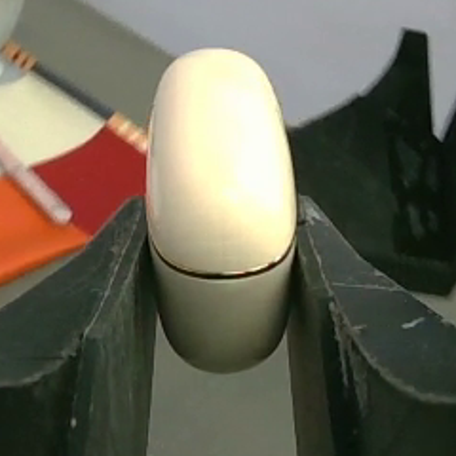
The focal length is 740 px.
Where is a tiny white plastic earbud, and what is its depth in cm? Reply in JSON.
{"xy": [221, 181], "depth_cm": 10.4}
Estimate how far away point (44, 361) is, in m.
0.072
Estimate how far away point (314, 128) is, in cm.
23.4
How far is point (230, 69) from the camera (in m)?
0.123
